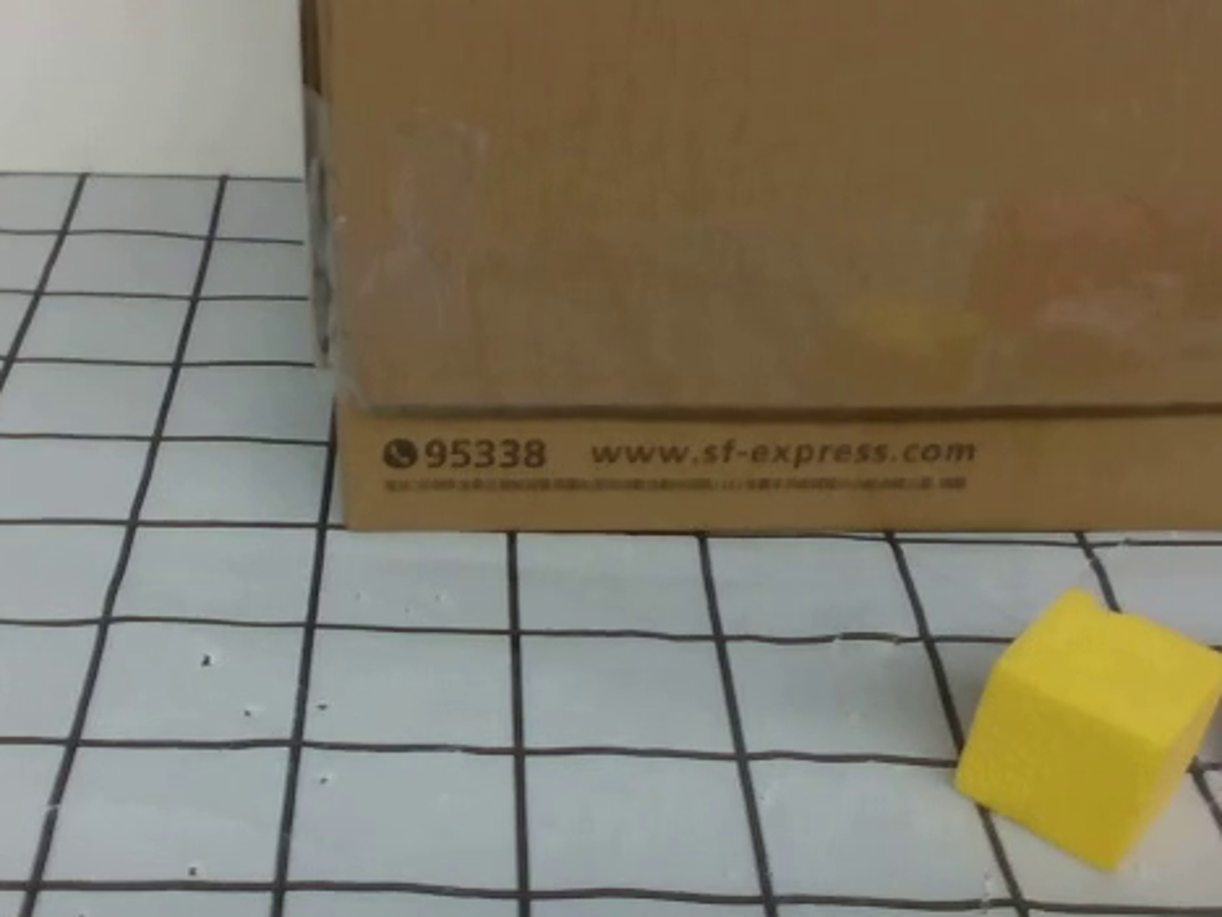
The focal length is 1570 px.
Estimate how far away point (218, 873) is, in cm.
32.4
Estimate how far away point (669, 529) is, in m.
0.413
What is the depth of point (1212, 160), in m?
0.343
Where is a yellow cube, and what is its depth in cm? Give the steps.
Pixel: (1092, 724)
Opposite edges: (1035, 830), (1140, 619)
Apparent size = sqrt((1140 - 1035)^2 + (830 - 619)^2) = 236 px
Real size: about 4.9 cm
Distance from the camera = focal length * real size / apparent size = 1570 * 4.9 / 236 = 32.6 cm
